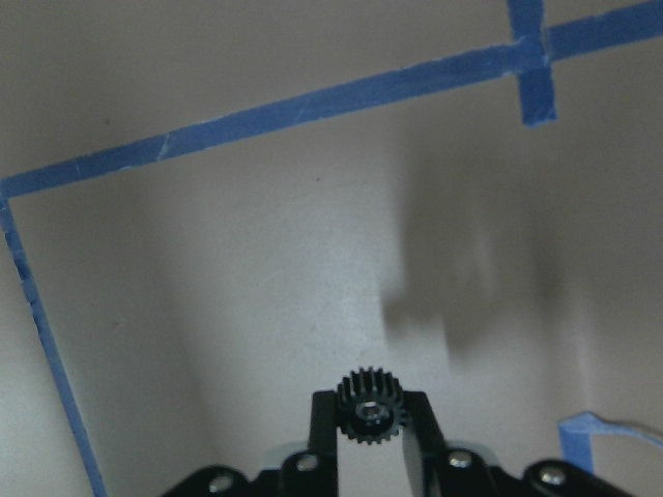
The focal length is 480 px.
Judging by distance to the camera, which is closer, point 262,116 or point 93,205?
point 262,116

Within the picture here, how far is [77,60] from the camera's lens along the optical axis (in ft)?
0.651

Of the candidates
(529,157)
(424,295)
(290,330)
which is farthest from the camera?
(290,330)

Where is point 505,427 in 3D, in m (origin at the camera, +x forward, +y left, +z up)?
(0.179, -0.064, -0.067)

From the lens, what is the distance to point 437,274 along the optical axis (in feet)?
0.568

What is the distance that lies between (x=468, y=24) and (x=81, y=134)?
16.3 cm

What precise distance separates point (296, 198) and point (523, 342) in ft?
0.318

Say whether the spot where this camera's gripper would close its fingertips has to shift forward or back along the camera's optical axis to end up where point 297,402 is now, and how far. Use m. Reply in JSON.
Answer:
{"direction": "forward", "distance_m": 0.046}

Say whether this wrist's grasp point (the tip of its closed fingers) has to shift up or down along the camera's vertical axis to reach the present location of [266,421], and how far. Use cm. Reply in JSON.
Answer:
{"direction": "down", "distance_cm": 2.0}

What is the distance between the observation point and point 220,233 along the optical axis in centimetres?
19.8

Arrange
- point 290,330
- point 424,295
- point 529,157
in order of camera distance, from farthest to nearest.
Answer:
point 290,330
point 424,295
point 529,157

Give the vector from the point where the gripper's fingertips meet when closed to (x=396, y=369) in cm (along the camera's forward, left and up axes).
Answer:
(2.8, -1.3, 1.1)

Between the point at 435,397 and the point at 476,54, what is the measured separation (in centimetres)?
12.3

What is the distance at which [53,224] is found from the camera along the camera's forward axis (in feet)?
0.739

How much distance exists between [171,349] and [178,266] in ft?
0.136

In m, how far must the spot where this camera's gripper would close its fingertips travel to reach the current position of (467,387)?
0.044

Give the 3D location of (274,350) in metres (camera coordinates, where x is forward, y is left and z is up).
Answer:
(0.204, 0.025, -0.043)

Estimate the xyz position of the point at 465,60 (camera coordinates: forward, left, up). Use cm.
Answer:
(15.3, -4.2, 6.0)

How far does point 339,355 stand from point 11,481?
0.790 ft

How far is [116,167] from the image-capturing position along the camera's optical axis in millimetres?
206

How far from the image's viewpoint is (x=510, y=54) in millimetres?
148

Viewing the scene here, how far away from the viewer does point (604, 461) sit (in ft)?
0.560

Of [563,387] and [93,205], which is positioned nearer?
[563,387]

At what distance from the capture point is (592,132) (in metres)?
0.147

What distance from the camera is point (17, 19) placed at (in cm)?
20.3

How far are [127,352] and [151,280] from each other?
0.141 ft
